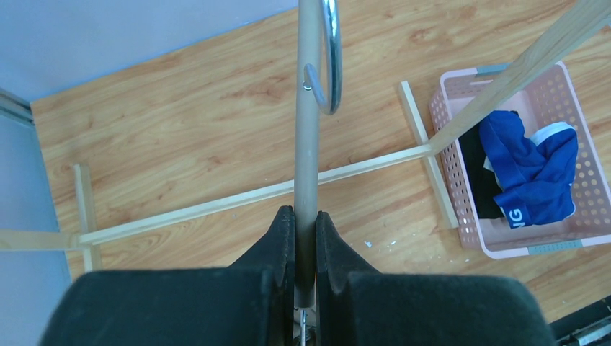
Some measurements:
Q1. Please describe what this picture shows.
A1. The picture shows a downward view of a wooden floor with a light-coloured rack-like frame standing on it, a pale pink basket holding blue and black fabric items at the right, and the dark gripper at the bottom edge.

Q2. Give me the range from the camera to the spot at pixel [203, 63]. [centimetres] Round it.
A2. Approximately 60 cm.

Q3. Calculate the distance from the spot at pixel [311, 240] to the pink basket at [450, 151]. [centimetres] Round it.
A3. Looks like 44 cm.

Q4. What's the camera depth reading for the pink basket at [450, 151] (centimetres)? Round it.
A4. 51 cm.

